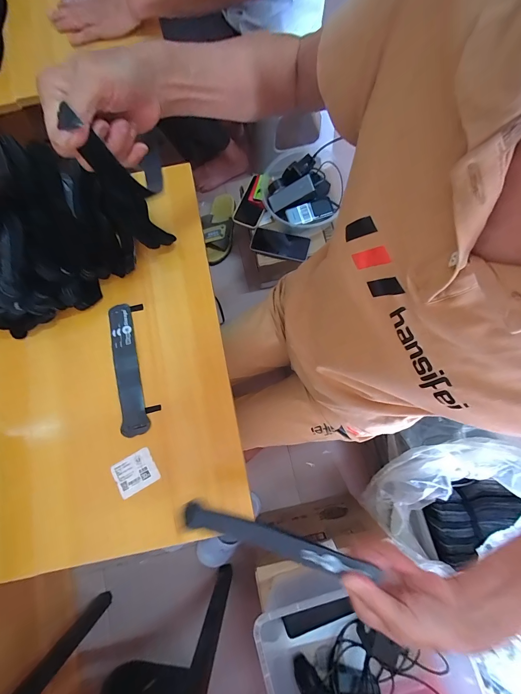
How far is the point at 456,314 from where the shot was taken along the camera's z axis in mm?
198

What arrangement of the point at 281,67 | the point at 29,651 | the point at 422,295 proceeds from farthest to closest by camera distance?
the point at 29,651, the point at 281,67, the point at 422,295

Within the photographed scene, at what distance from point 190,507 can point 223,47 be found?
18.50 inches

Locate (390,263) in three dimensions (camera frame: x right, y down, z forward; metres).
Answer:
(0.106, -0.068, 0.234)

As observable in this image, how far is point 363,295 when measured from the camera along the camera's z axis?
0.274 meters

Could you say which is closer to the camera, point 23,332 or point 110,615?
point 23,332

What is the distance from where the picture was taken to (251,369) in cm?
56.4

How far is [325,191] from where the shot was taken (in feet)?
2.660

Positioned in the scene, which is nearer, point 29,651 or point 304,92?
point 304,92

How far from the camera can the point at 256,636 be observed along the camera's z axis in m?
0.420

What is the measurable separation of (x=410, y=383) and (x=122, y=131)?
326 mm

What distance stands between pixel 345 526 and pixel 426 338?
609 millimetres

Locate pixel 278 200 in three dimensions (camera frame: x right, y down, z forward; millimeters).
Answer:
(50, -399, 781)

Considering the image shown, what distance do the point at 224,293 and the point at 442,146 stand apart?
2.678ft

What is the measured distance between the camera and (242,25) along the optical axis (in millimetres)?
636

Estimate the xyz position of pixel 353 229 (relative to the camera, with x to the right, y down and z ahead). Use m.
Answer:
(0.085, -0.107, 0.261)

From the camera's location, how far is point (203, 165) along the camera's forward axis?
102.1 cm

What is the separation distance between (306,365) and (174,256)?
0.284m

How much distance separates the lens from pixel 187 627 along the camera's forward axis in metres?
0.811

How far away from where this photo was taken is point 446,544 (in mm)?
607

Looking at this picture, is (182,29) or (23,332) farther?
(182,29)

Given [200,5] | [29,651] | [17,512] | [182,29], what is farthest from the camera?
[29,651]

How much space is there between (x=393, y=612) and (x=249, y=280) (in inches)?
35.69
